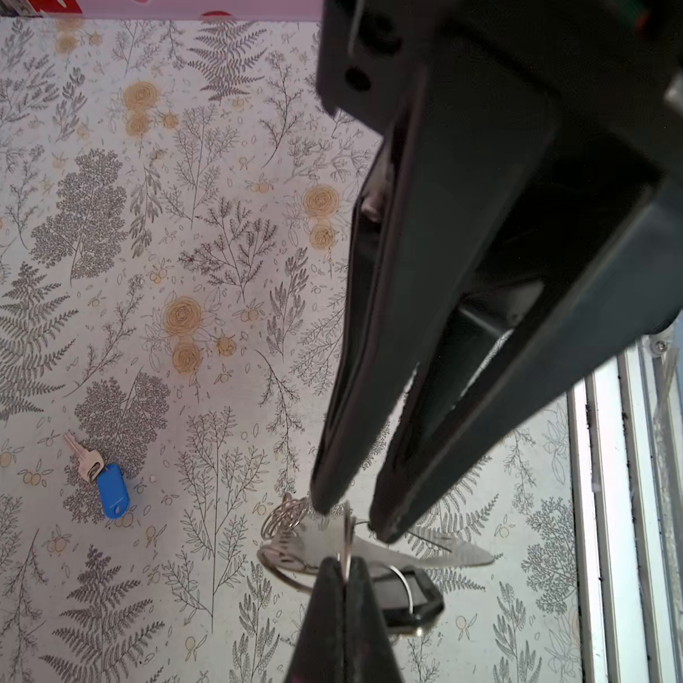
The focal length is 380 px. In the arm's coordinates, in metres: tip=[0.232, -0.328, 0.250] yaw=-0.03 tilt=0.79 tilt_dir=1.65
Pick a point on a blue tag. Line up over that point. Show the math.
Blue tag: at (112, 487)
Spot straight below the gripper: (371, 517)
Offset right in the picture ≈ -0.223 m
Offset up in the picture ≈ 0.024 m
Picture right, in the arm's axes = (cos(yaw), sin(yaw)) = (cos(-0.03), sin(-0.03)) = (1.000, -0.030)
Picture up, in the arm's axes = (-sin(yaw), cos(yaw)) = (0.030, 1.000)
Move = offset right * picture right + offset up * picture up = -0.223 * (1.000, -0.030) + 0.024 * (0.030, 1.000) = (-0.222, 0.031) m
Target = tip + move = (0.232, -0.328) + (-0.222, 0.031) = (0.010, -0.297) m
Length of the move = sqrt((-0.222)^2 + 0.031^2) = 0.224 m
Already lined up (within 0.02 m)? 0.224 >= 0.02, so no
